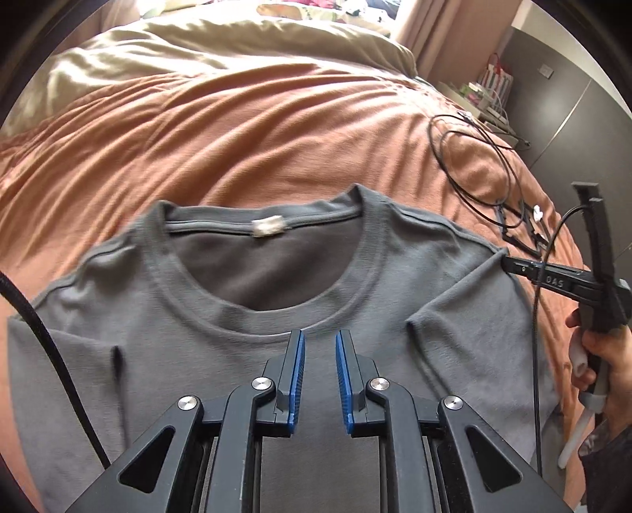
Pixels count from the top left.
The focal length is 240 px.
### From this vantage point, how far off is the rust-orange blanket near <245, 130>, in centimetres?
19.5

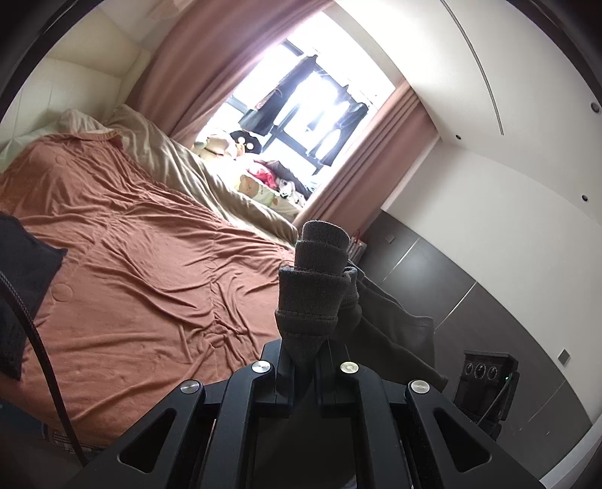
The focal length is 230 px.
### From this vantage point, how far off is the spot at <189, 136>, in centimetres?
130.9

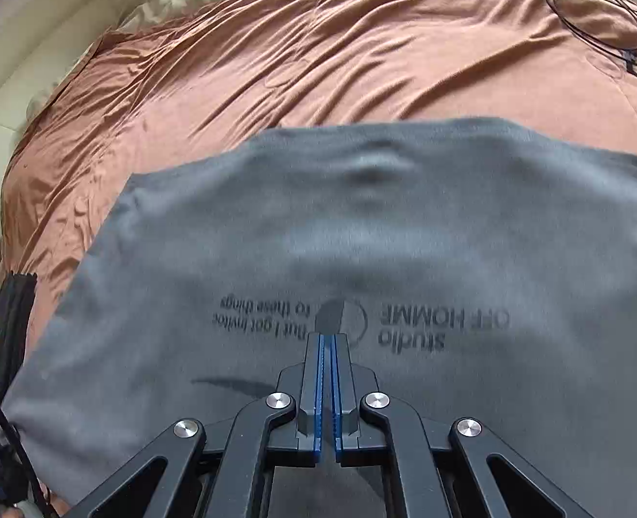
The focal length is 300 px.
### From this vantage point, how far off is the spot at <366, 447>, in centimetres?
7.1

